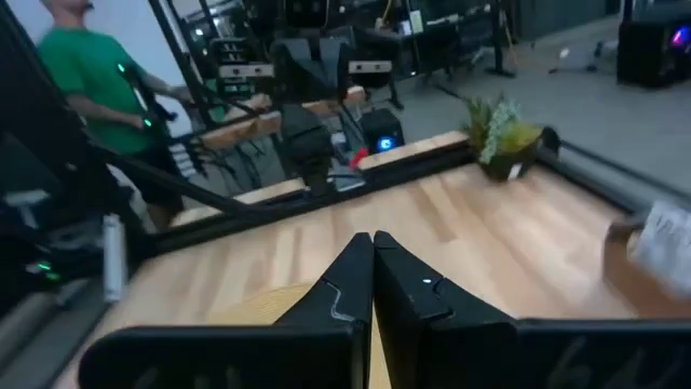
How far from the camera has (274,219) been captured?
66.2 cm

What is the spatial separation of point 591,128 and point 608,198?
8.205 feet

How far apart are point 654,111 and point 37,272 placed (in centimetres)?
330.1

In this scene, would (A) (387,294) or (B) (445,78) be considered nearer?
(A) (387,294)

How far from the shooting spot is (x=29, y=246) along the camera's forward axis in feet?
2.204

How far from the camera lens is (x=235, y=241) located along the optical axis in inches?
25.24

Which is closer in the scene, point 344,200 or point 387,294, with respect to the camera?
point 387,294

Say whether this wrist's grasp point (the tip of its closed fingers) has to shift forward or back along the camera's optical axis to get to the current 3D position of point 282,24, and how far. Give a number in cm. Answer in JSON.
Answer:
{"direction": "forward", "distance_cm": 23.5}

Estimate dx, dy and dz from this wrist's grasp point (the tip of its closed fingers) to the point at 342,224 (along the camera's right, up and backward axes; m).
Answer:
(-0.013, -0.035, -0.477)

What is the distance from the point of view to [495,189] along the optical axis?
1.787 ft

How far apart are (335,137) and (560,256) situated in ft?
1.301

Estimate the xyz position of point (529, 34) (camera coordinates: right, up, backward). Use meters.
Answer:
(2.353, 1.997, -4.413)

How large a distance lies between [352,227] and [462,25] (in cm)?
445.1

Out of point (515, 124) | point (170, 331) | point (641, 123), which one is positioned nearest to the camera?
point (170, 331)

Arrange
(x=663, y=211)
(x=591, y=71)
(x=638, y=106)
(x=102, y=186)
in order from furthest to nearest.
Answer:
(x=591, y=71) > (x=638, y=106) > (x=102, y=186) > (x=663, y=211)

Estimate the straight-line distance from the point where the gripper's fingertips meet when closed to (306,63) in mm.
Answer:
238

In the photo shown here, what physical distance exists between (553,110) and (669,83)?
0.839m

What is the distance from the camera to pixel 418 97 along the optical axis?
4.405 metres

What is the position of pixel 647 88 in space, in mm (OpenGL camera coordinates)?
(2440, 832, -2794)

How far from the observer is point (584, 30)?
14.205 ft

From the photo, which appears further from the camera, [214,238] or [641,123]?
[641,123]

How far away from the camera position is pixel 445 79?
15.616 feet

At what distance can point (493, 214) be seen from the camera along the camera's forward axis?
48.9 cm

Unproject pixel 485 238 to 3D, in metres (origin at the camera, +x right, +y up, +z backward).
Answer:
(0.182, -0.060, -0.450)

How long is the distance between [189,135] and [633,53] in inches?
136.53

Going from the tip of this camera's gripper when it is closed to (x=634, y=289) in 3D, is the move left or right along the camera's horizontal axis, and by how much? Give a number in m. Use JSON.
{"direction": "right", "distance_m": 0.237}

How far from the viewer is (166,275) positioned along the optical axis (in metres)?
0.603
